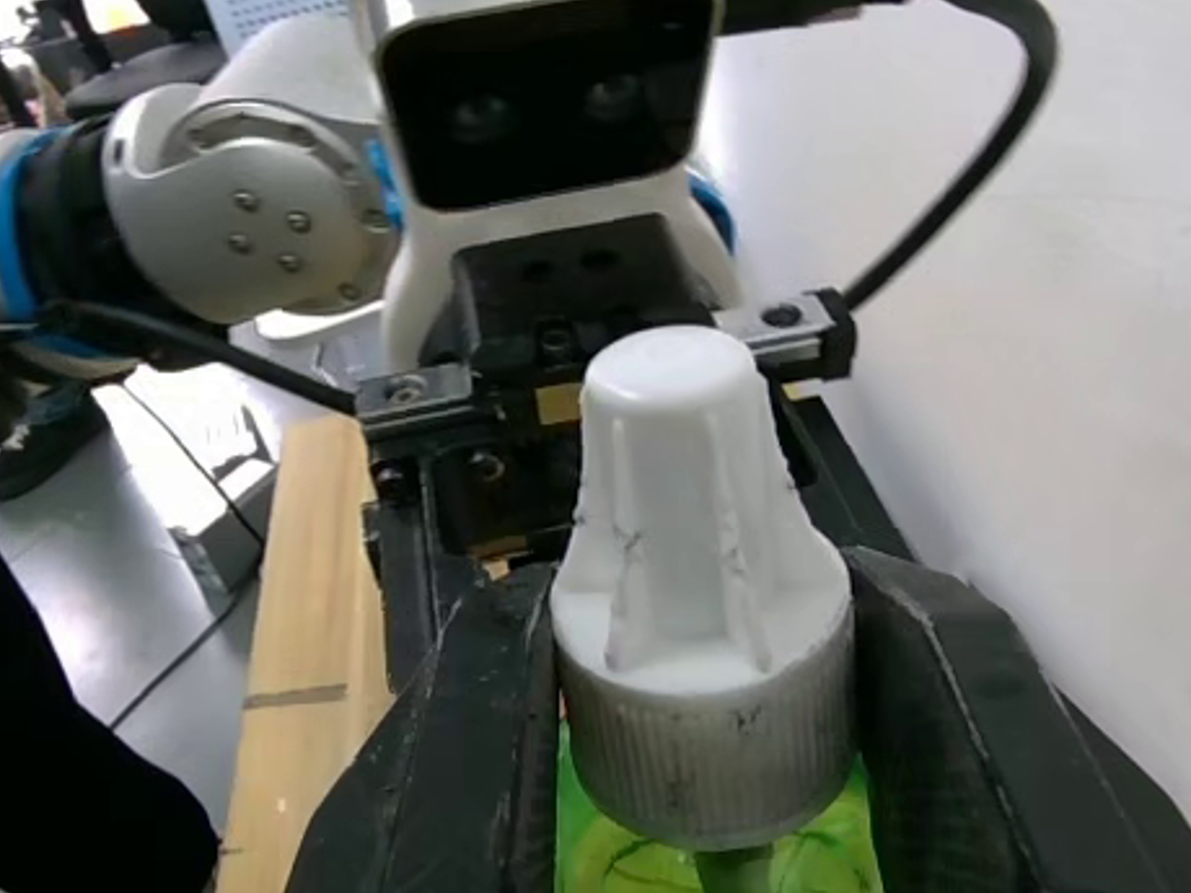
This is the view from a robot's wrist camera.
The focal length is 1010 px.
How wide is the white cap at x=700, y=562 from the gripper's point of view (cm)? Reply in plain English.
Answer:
Roughly 2.6 centimetres.
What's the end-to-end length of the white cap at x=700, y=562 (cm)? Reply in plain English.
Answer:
It's about 4.6 centimetres long.
